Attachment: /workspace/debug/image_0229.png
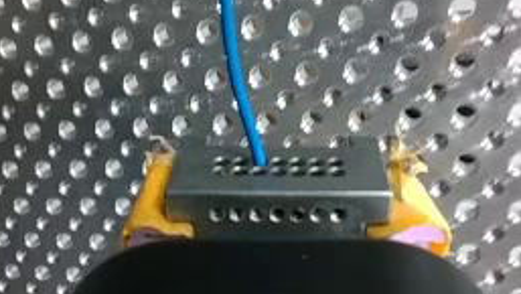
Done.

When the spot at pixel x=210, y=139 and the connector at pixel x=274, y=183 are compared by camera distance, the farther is the spot at pixel x=210, y=139.
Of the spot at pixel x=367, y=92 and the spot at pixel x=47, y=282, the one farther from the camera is the spot at pixel x=47, y=282.
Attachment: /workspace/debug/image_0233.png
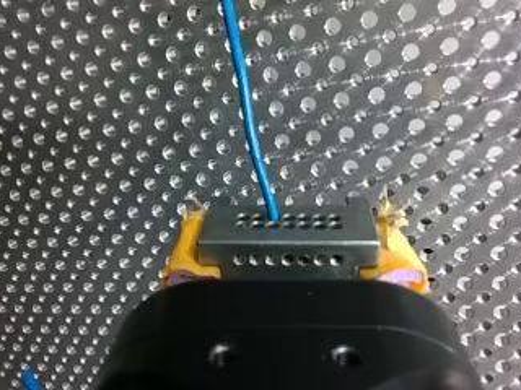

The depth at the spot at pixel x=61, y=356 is 0.47 m.
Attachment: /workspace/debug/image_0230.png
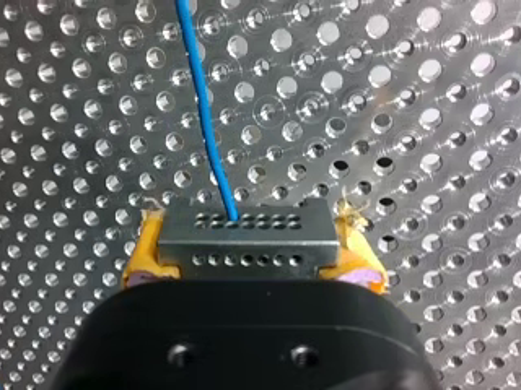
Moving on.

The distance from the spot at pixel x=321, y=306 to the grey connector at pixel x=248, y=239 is 0.04 m.
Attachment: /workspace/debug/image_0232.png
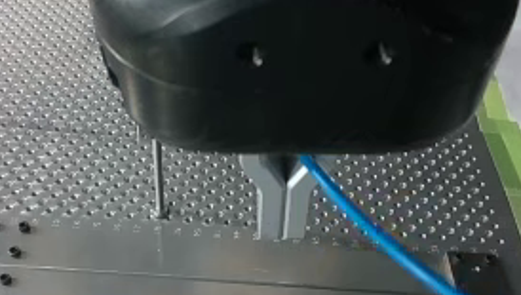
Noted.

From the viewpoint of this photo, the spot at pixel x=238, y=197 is 0.61 m away.
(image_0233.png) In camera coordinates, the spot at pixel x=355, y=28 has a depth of 0.29 m.
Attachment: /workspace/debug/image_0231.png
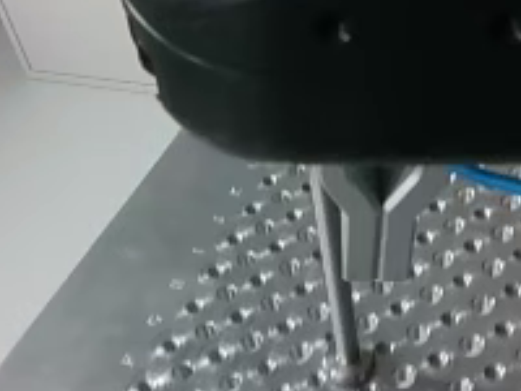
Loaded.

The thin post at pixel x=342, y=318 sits 0.26 m from the camera.
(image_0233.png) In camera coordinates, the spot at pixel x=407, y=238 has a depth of 0.32 m.
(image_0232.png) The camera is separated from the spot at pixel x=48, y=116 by 0.67 m.
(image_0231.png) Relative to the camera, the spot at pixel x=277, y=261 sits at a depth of 0.33 m.
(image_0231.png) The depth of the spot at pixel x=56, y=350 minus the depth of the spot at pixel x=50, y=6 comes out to -1.30 m.
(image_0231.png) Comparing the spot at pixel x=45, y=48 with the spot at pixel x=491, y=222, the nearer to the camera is the spot at pixel x=491, y=222.
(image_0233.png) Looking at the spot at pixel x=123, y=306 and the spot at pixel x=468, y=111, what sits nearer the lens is the spot at pixel x=468, y=111.
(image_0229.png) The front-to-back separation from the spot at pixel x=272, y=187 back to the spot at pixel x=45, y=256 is 0.21 m.
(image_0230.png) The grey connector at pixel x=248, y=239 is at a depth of 0.12 m.
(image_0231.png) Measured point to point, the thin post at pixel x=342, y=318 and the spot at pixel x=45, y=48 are 1.56 m apart.
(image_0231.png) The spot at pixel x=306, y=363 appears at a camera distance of 0.29 m.
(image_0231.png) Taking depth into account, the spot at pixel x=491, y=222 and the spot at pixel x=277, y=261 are 0.09 m apart.
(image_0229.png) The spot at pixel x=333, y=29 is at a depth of 0.24 m.
